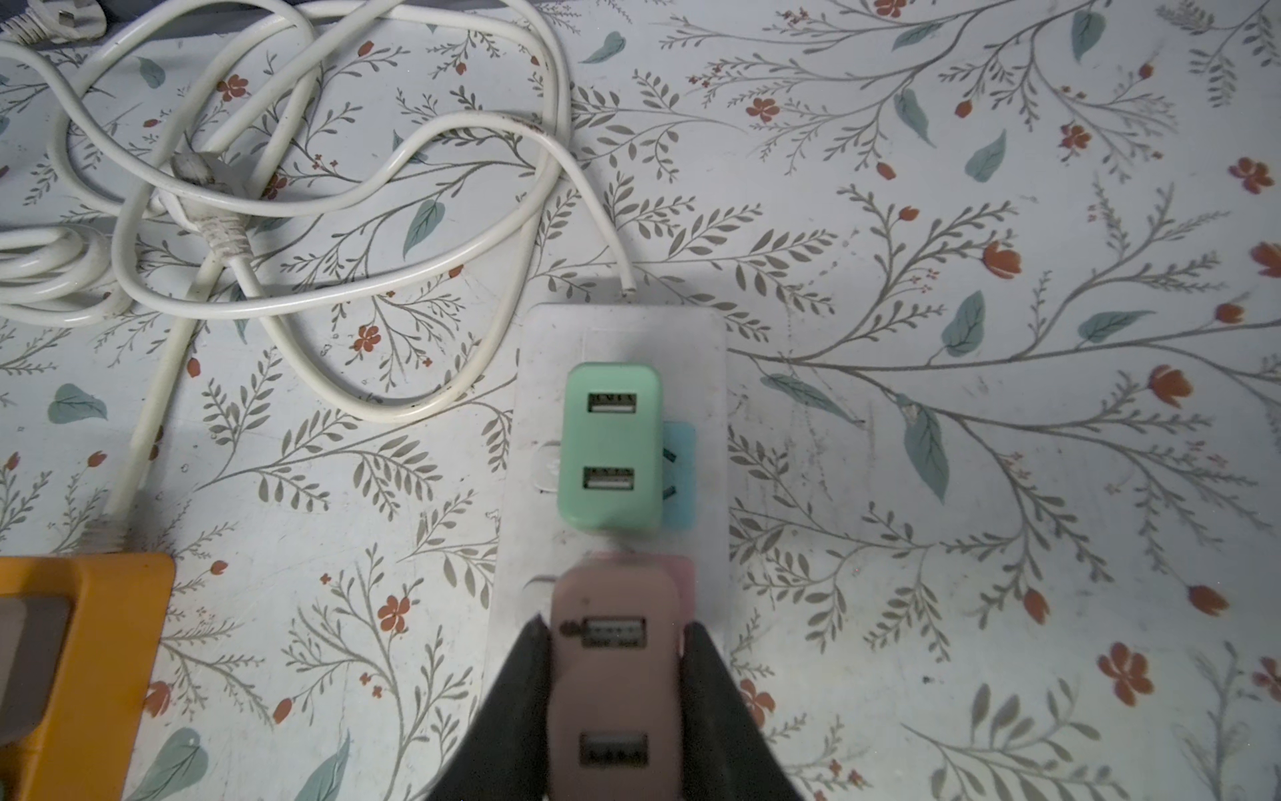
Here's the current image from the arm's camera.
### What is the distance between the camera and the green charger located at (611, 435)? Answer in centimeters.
Approx. 11.2 centimeters

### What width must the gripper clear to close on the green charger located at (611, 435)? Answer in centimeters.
Approx. 2.5 centimeters

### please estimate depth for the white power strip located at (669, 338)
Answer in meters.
Approx. 0.167 meters

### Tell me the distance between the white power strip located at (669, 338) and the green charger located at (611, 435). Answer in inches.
Approx. 2.6 inches

